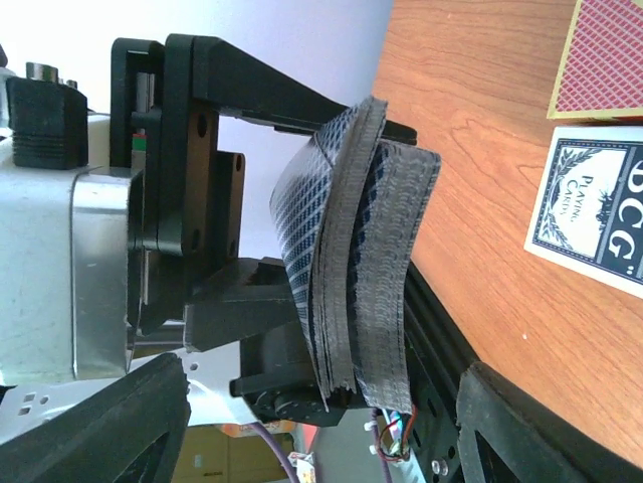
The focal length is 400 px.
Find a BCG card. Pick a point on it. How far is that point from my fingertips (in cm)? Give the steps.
Where the fingertips would meet: pixel (326, 380), depth ~ 9.5 cm
BCG card: pixel (586, 226), depth ~ 17.4 cm
Ahead = object depth - fingertip depth = 17.4 - 9.5 = 7.9 cm
Right of the fingertips ~ 11.7 cm
Down from the fingertips ~ -4.0 cm
Distance = sqrt(ahead**2 + right**2 + down**2) = sqrt(7.9**2 + 11.7**2 + (-4.0)**2) = 14.7 cm
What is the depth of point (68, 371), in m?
0.074
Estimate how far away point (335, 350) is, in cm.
8.2
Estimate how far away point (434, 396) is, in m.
0.304
